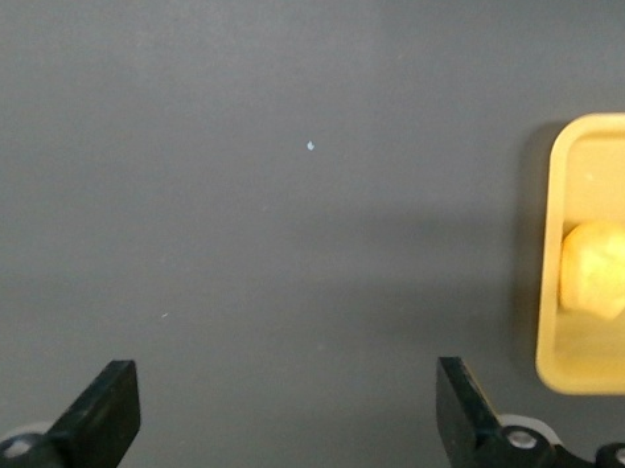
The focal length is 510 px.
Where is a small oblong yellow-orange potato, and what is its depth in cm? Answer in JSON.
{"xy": [597, 253], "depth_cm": 44.2}
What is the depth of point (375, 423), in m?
0.527
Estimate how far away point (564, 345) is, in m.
0.502
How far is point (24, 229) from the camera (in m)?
0.501
